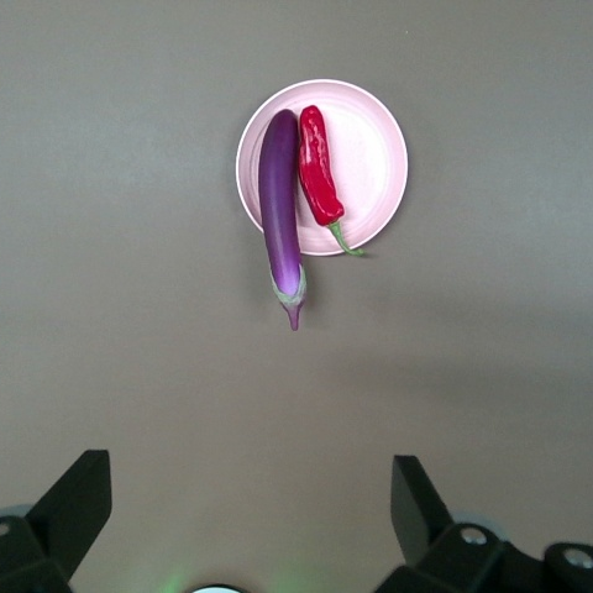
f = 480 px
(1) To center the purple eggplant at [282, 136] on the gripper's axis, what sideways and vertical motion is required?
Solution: 1.0cm right and 21.2cm up.
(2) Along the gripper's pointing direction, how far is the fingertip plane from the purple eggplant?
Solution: 38.4cm.
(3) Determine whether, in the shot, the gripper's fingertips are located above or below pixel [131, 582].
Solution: Above.
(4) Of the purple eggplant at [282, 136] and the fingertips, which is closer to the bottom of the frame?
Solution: The fingertips.
